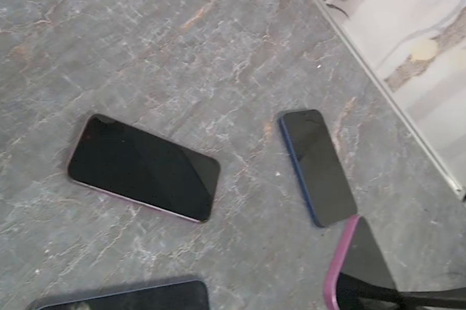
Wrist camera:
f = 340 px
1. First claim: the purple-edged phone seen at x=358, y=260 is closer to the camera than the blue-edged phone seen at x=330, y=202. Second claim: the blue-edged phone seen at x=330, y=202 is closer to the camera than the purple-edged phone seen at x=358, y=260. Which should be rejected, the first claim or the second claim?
The second claim.
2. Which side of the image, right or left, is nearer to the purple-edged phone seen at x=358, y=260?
Right.
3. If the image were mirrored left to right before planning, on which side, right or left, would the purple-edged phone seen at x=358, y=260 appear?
Left.
